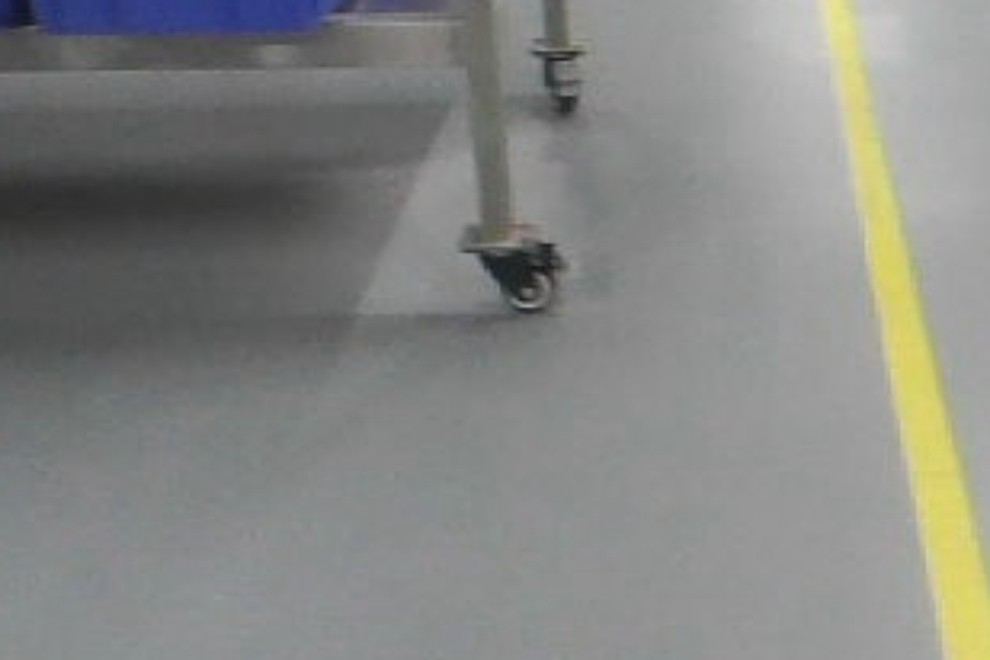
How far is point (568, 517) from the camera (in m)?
1.638
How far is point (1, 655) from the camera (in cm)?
146.4
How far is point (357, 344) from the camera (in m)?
1.945
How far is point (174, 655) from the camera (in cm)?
144.8
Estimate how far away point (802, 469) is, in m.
1.702
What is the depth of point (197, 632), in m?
1.480
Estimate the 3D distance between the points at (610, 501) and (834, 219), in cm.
78.1
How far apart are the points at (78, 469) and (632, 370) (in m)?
0.649
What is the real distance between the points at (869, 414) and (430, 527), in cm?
51.4
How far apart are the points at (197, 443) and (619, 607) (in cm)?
62.0
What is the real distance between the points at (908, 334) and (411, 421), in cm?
62.4
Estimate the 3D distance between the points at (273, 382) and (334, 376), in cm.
8.2
